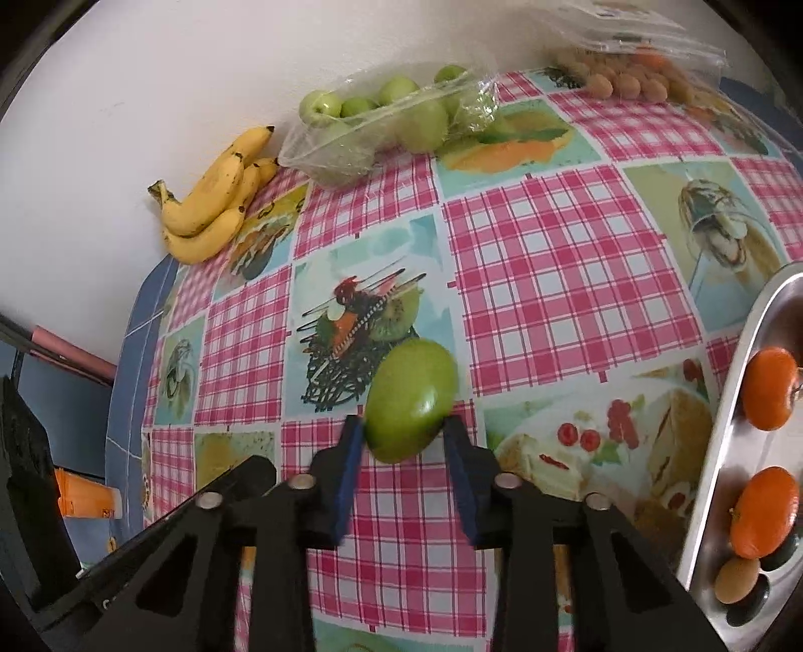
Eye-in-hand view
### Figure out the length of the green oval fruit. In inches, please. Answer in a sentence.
Along its longest axis, the green oval fruit measures 2.1 inches.

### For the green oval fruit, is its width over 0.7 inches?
yes

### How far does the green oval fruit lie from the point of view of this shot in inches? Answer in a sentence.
The estimated depth of the green oval fruit from the camera is 4.5 inches.

